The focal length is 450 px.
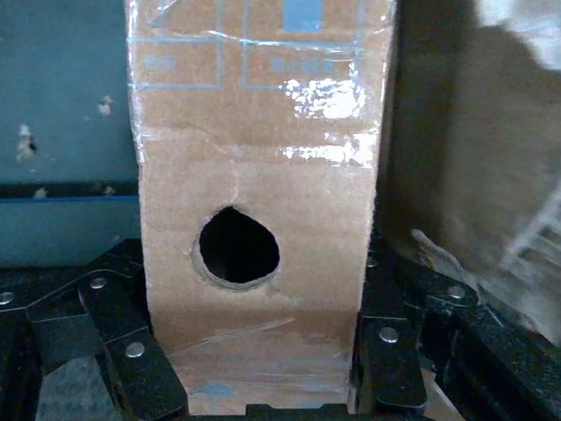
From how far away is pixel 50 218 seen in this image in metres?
0.247

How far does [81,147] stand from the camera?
0.252 meters

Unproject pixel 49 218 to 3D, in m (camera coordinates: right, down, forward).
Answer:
(-0.131, 0.005, 0.247)

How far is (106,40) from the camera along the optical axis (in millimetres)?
235

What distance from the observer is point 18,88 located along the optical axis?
236 millimetres

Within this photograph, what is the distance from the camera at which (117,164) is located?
0.847 feet

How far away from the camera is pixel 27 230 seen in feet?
0.806

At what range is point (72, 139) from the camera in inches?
9.81

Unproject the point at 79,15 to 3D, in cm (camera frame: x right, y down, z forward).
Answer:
(-10.7, -10.4, 22.9)

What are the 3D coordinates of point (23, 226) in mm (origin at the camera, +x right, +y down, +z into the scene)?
(-146, 9, 245)

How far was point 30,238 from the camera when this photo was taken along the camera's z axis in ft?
0.811

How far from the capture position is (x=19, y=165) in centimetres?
24.9
